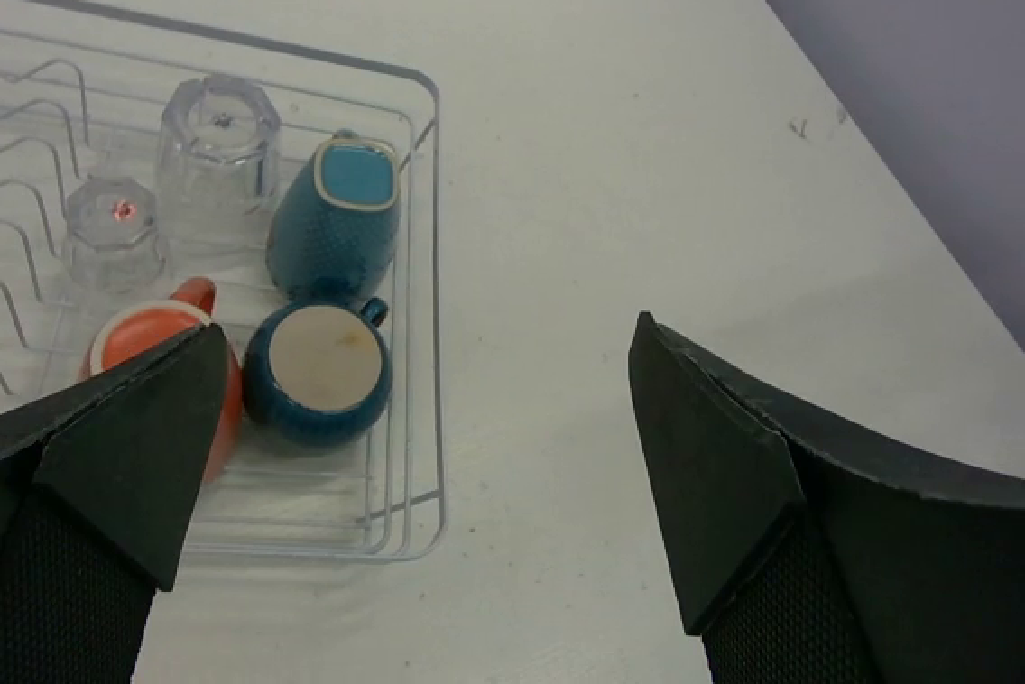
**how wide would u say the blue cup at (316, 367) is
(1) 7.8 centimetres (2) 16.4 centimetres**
(1)

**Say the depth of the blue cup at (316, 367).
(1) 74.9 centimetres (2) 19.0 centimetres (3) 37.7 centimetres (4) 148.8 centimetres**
(3)

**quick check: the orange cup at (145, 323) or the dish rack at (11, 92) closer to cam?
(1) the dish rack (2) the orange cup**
(2)

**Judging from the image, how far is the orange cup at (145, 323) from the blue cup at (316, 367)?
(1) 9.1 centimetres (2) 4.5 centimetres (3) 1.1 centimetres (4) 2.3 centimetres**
(1)

